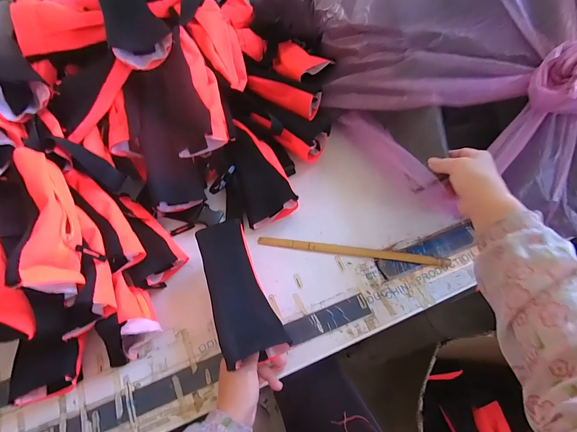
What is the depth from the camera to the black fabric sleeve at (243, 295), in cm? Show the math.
Opposite edges: (215, 225), (260, 361)
Physical size across the line of sight ≈ 21.8 cm
Size in the image = √((260 − 215)² + (361 − 225)²) = 143 px
Focal length ≈ 300 px
Distance = focal length × physical size / size in the image = 300 × 21.8 / 143 = 45.7 cm
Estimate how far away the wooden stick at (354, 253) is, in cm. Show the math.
Opposite edges: (257, 240), (450, 263)
Physical size across the line of sight ≈ 35.4 cm
Size in the image = √((450 − 257)² + (263 − 240)²) = 194 px
Distance = focal length × physical size / size in the image = 300 × 35.4 / 194 = 54.7 cm
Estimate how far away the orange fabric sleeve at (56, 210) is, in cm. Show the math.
Opposite edges: (42, 153), (48, 293)
Physical size across the line of sight ≈ 19.6 cm
Size in the image = √((48 − 42)² + (293 − 153)²) = 140 px
Distance = focal length × physical size / size in the image = 300 × 19.6 / 140 = 42.0 cm
